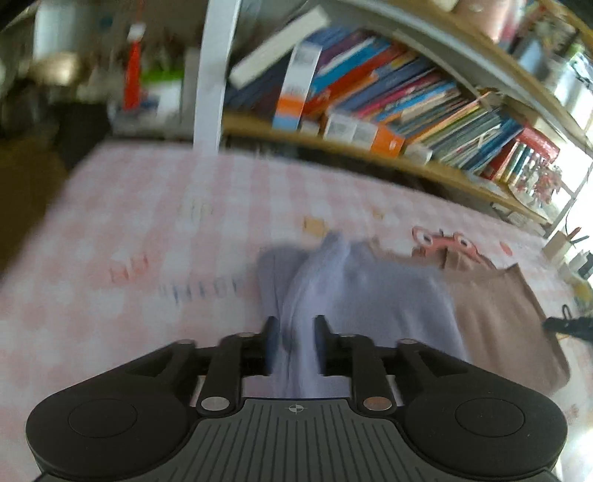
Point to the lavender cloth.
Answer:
(371, 297)

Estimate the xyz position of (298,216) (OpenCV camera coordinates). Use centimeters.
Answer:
(0.1, -4.3, 31.7)

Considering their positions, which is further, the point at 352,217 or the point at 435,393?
the point at 352,217

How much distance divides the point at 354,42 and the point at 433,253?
36.4 cm

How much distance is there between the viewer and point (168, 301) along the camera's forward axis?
0.199 metres

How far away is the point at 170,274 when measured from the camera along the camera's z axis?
0.217 m

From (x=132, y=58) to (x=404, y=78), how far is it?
45.7 cm

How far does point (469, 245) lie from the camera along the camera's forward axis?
37.7 centimetres

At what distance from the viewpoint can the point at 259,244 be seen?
26.9 centimetres

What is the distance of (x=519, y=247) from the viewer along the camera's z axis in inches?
17.67

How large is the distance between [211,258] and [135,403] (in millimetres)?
195

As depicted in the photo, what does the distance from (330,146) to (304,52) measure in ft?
0.536

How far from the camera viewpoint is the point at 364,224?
0.338 m

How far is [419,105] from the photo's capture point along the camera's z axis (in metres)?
0.437

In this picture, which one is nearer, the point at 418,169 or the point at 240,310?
the point at 240,310

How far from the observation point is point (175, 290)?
20.8cm

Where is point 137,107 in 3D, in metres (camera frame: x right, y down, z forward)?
(-0.289, -0.264, 0.384)

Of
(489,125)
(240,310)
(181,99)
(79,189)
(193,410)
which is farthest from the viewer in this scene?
(489,125)
